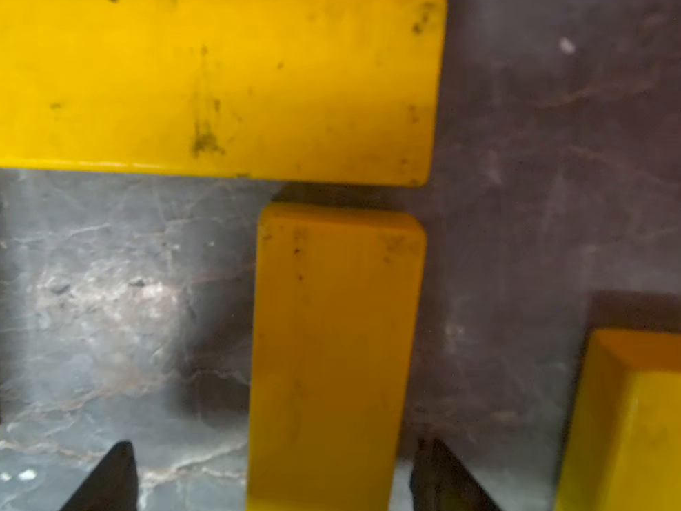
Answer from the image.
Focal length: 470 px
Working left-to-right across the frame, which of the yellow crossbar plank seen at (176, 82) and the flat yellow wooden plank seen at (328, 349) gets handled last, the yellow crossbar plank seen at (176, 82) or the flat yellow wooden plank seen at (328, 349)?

the flat yellow wooden plank

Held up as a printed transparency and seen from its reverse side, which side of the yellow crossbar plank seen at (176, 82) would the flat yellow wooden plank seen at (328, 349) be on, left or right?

left

